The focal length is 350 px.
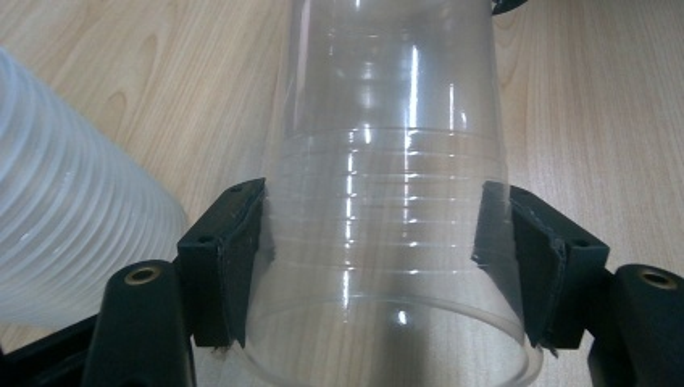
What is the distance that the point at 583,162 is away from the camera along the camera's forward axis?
0.545 feet

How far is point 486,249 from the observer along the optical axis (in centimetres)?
7.1

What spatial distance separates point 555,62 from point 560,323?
174 millimetres

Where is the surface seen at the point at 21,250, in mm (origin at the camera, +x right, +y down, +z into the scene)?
(-87, 15, 95)

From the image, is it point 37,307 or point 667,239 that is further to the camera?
point 667,239

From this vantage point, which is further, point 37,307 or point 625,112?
point 625,112

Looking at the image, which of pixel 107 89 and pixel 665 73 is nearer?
pixel 665 73

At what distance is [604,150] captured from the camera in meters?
0.168

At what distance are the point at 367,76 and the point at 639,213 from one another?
0.152 meters

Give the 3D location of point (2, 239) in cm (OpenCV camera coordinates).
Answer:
(-8.7, 1.2, 8.9)

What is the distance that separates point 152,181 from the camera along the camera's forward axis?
14.9 centimetres

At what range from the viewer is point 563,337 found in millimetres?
73

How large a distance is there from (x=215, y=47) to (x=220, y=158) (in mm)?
86

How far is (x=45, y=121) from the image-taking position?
3.73 inches

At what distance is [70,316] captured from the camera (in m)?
0.122

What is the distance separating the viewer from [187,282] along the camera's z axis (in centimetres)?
7.1

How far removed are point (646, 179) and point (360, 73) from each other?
162 mm
